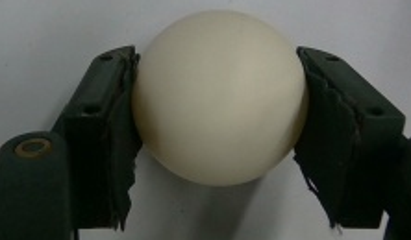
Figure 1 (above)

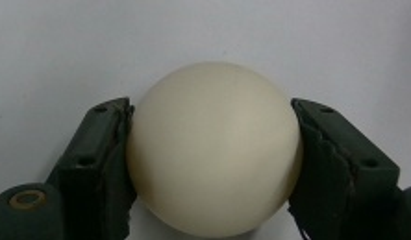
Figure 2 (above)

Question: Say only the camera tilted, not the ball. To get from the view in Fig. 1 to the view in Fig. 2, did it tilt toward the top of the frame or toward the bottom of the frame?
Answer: toward the top of the frame

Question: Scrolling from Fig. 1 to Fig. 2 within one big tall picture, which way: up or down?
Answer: up

